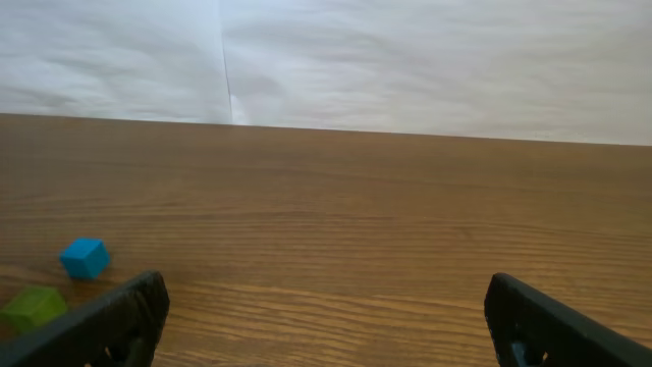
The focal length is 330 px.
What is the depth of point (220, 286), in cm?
31.6
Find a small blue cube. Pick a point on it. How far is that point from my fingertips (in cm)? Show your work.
Where the fingertips would meet: at (325, 289), depth ≈ 9.9 cm
Small blue cube: at (84, 257), depth ≈ 30.9 cm
Ahead = object depth − fingertip depth = 30.9 − 9.9 = 21.0 cm
Right of the fingertips ≈ -22.4 cm
Down from the fingertips ≈ 3.5 cm
Distance = √(ahead² + right² + down²) = √(21.0² + (-22.4)² + 3.5²) = 30.9 cm
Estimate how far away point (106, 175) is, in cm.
48.2
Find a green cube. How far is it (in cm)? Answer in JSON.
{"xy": [33, 306], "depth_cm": 26.0}
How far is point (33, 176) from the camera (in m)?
0.48
